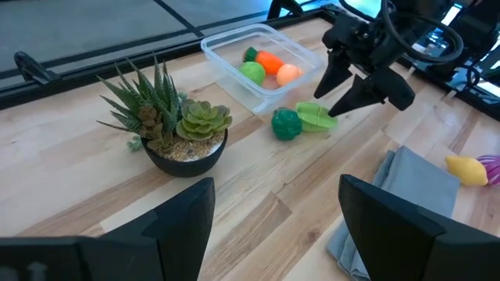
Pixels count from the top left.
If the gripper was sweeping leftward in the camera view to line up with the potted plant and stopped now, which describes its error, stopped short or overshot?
Stopped short

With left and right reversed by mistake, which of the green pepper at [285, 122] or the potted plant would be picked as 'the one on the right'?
The potted plant

